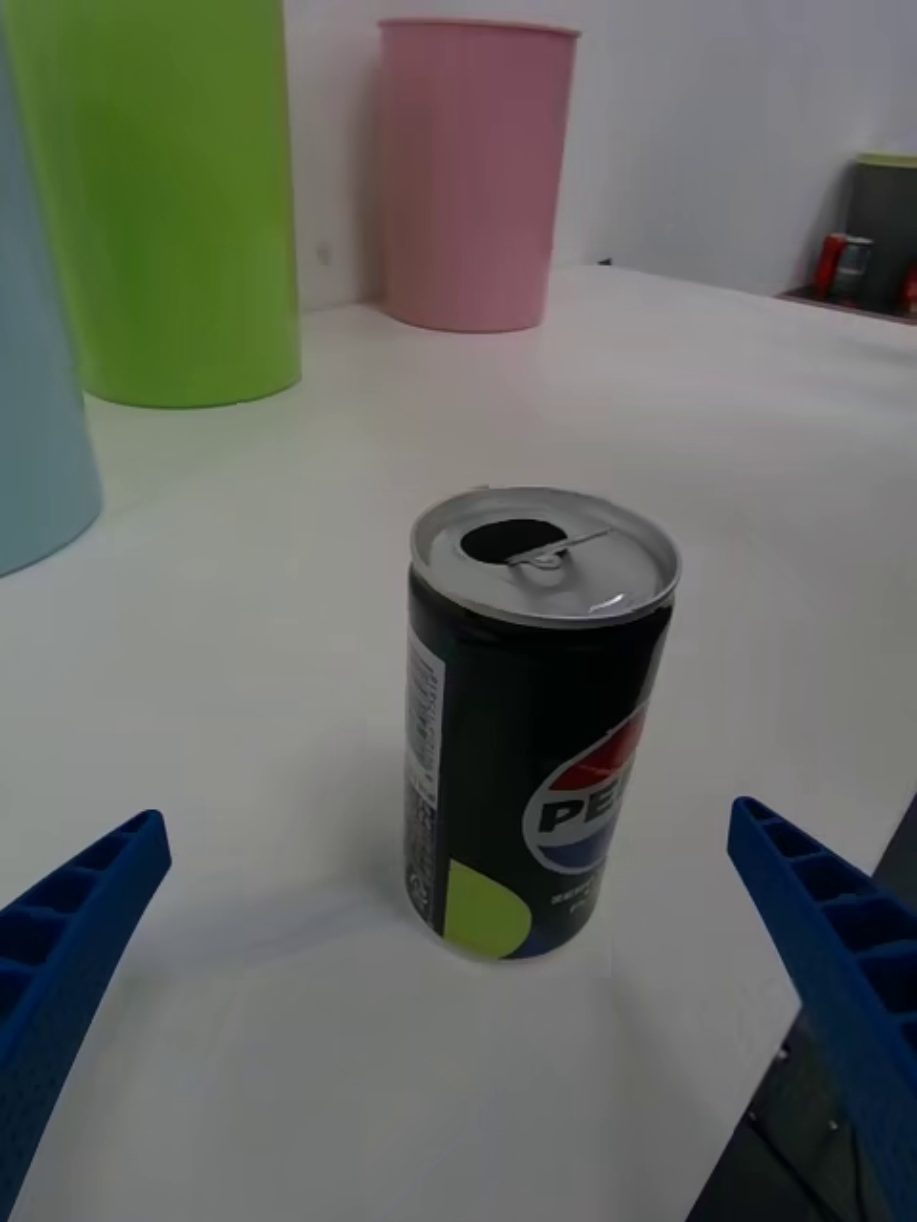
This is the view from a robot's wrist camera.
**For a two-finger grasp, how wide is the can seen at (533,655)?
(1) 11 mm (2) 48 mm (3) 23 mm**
2

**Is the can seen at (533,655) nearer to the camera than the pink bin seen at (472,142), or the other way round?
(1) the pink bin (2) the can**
2

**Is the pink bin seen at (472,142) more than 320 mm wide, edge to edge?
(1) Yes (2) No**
2

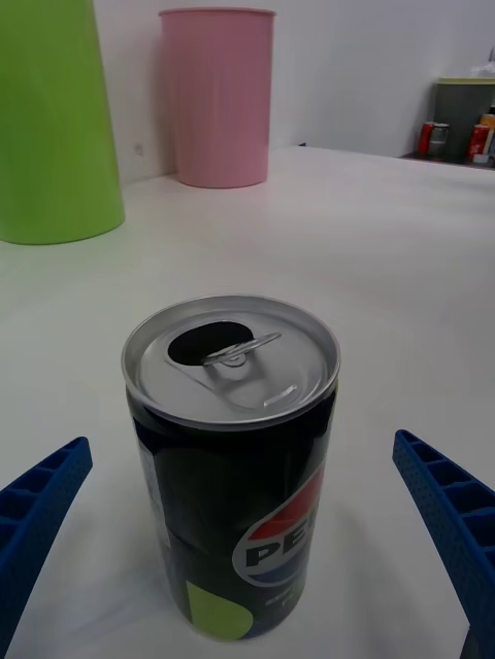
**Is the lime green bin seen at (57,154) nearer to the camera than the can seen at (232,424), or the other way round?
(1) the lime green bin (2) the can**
2

